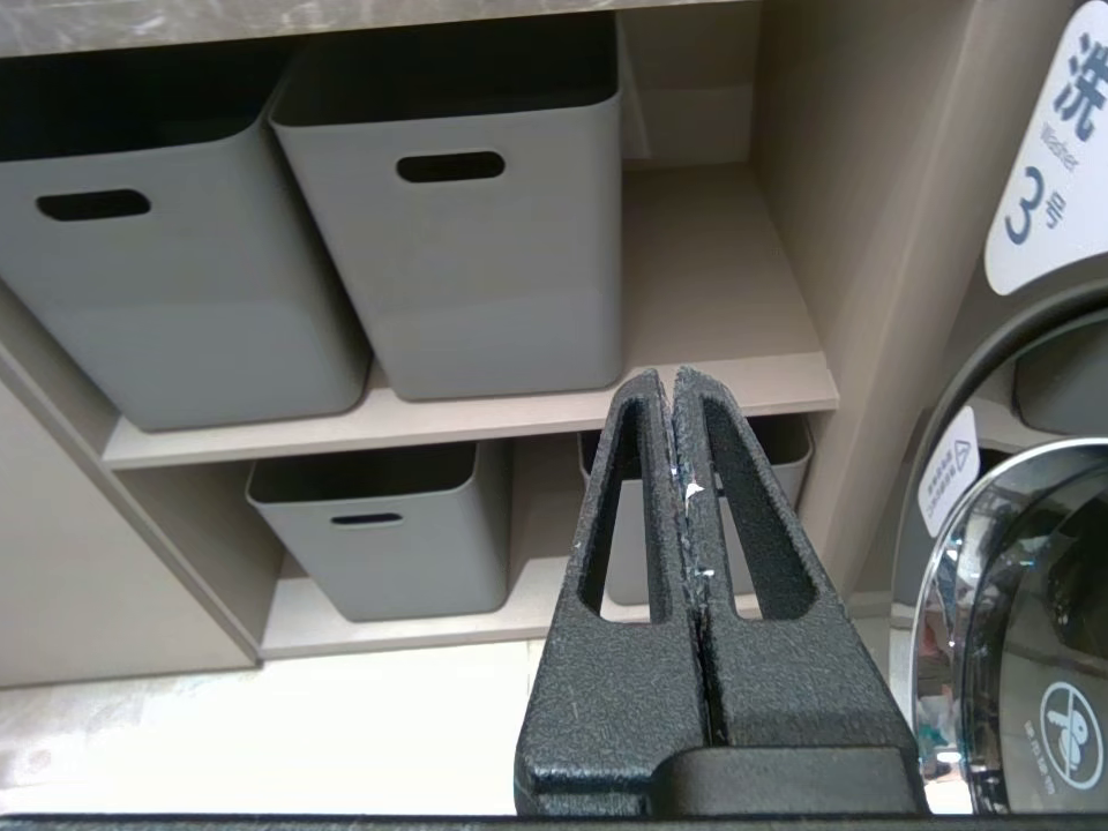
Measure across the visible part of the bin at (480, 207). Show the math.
Actual size ~ 23.0 cm
Edges: (317, 218), (619, 199)
Size in the image = sqrt((619 - 317)**2 + (218 - 199)**2) = 303 px
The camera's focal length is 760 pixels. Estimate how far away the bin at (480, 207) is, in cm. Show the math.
Depth = focal length * actual size / size in the image = 760 * 23.0 / 303 = 57.7 cm
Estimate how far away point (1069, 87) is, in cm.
34.1
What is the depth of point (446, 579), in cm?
94.9
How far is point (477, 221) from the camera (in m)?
0.574
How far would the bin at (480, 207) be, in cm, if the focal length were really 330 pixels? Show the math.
Depth = focal length * actual size / size in the image = 330 * 23.0 / 303 = 25.0 cm
